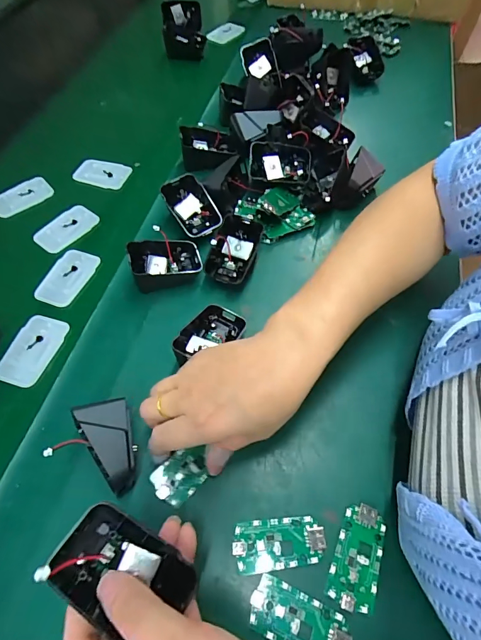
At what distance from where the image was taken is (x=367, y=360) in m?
0.33

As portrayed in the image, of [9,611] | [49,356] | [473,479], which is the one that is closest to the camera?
[473,479]

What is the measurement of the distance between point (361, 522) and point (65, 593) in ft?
0.63

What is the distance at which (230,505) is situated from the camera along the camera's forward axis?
0.892 feet

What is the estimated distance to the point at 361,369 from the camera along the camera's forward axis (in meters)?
0.33

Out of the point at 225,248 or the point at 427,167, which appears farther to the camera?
the point at 225,248

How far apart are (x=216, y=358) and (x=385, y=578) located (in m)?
0.19

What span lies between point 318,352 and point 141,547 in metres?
0.15

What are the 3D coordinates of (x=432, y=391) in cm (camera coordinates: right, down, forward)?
(12.5, 4.6, 23.8)

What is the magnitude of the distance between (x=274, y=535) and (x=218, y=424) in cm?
10.3

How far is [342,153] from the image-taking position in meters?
0.41

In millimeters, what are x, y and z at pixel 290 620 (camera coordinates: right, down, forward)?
(32, 194, 235)

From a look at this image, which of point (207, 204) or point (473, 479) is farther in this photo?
point (207, 204)

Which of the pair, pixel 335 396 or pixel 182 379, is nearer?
pixel 182 379

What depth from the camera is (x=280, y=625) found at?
0.770 ft

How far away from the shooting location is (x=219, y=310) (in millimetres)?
339

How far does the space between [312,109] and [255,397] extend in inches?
15.56

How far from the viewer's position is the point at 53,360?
0.34 meters

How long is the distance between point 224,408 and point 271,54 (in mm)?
519

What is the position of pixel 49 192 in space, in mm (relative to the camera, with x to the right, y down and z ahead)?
(-238, -159, 456)

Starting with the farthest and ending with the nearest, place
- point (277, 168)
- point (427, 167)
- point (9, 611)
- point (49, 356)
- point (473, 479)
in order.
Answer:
point (277, 168) > point (49, 356) > point (427, 167) > point (9, 611) > point (473, 479)

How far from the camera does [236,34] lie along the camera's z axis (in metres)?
0.66

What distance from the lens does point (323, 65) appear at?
0.49 m
